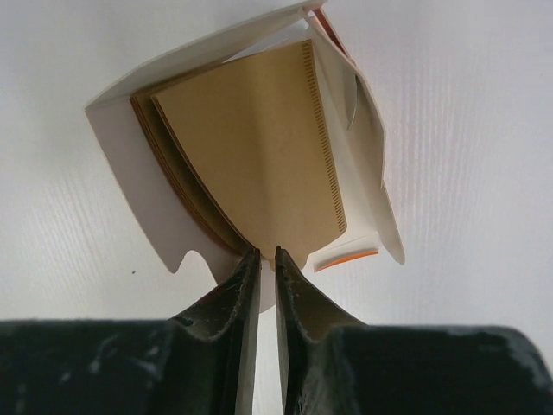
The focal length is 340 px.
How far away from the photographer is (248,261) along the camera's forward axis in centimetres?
12.3

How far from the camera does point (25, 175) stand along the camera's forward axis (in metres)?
0.197

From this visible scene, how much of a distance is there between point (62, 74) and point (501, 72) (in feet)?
0.795

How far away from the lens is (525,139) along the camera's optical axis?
0.205m

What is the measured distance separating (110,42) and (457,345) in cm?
20.3

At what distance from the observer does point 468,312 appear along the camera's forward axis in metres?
0.250

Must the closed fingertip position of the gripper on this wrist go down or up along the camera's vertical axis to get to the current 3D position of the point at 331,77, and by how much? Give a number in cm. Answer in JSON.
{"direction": "up", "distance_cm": 9.5}

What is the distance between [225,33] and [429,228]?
0.172 metres

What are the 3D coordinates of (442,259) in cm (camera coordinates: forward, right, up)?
(23.2, 11.5, -3.4)

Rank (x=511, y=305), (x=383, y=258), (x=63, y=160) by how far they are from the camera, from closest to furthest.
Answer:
(x=63, y=160), (x=383, y=258), (x=511, y=305)

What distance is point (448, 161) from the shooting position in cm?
20.7

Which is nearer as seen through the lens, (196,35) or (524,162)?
(196,35)

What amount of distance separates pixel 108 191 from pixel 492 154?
0.236 m

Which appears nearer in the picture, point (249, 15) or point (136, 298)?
point (249, 15)

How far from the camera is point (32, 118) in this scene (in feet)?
0.610

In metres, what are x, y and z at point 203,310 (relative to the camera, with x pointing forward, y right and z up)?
(0.082, -0.018, -0.024)

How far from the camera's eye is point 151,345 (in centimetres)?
3.2

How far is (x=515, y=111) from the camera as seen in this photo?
19.8cm

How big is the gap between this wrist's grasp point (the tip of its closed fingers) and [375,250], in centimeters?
10.5

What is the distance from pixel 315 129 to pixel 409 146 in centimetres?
6.0

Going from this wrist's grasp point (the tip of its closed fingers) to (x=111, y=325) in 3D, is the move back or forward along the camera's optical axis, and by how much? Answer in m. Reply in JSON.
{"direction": "back", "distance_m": 0.115}

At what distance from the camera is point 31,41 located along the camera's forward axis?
173mm

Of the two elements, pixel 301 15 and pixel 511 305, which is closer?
pixel 301 15

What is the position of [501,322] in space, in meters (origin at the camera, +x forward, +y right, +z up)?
(0.255, 0.172, -0.085)

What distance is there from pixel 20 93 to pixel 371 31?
19.2 cm

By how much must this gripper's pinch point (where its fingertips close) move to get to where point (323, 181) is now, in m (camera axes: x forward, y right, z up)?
(0.050, 0.031, 0.037)

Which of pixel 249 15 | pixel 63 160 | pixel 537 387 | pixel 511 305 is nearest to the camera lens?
pixel 537 387
